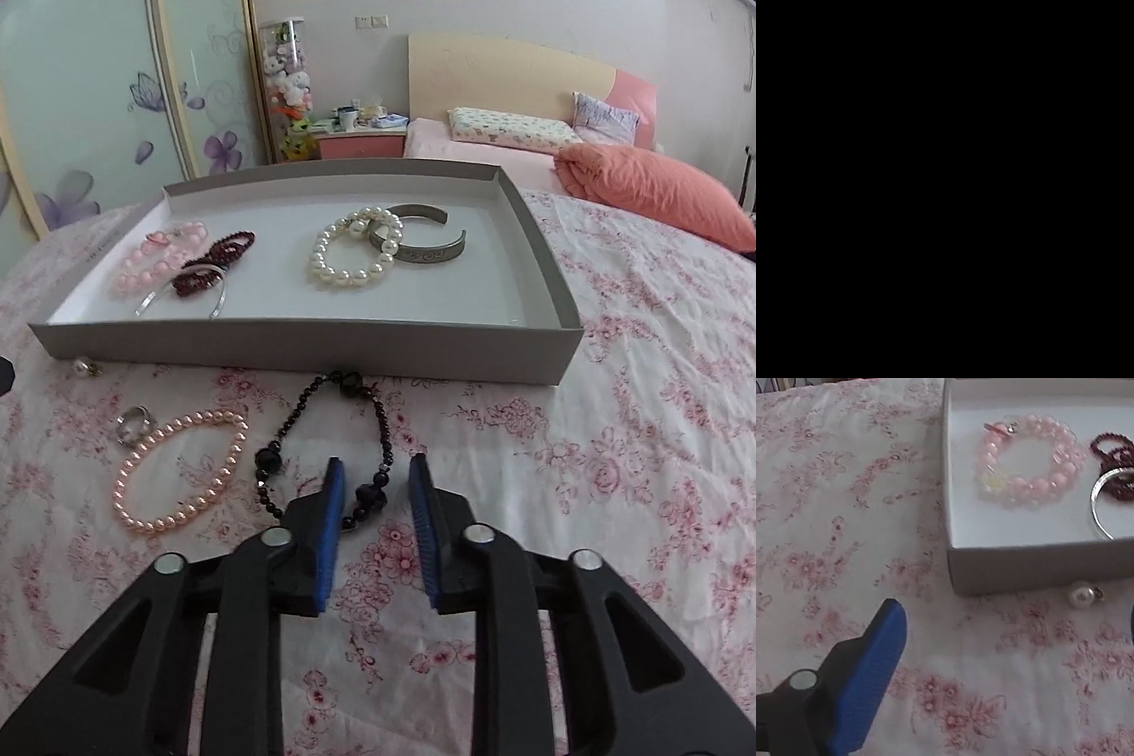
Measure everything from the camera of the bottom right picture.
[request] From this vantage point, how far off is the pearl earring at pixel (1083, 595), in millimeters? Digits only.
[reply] 172
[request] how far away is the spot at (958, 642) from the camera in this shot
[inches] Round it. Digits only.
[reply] 7
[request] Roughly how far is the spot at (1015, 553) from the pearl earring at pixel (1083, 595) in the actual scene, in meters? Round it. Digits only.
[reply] 0.04
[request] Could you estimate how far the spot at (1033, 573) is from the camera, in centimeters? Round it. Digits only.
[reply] 17
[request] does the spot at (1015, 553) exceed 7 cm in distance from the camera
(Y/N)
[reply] Y
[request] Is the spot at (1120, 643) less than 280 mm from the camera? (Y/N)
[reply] Y
